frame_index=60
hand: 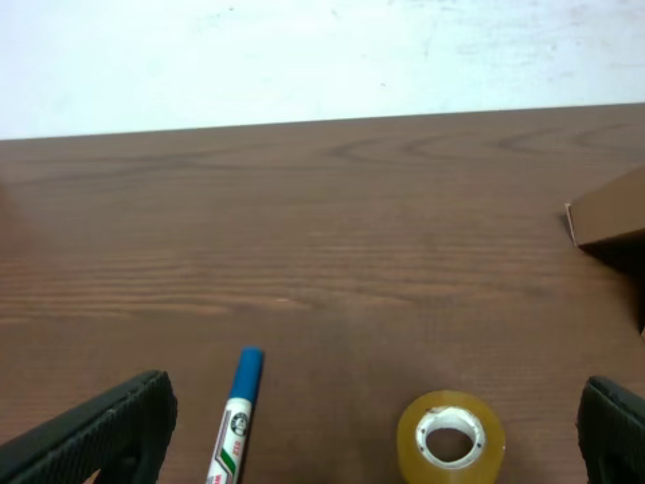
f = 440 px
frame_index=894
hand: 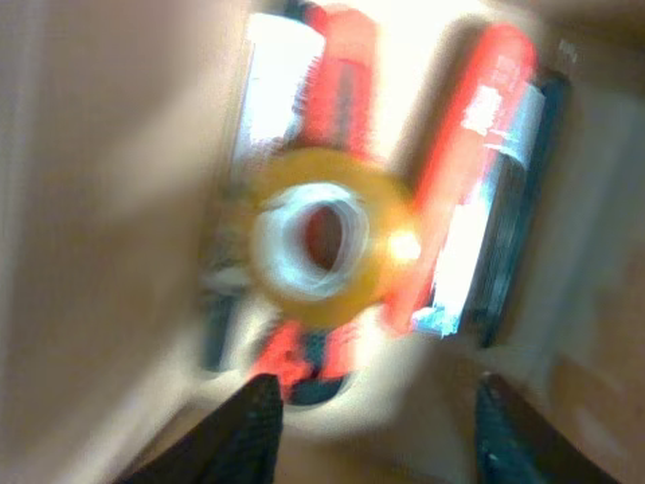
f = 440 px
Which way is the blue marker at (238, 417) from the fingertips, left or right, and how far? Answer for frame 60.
left 7.6 cm

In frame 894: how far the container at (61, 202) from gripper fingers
around 15.7 cm

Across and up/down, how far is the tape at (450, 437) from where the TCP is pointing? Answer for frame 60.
right 4.5 cm, down 13.4 cm

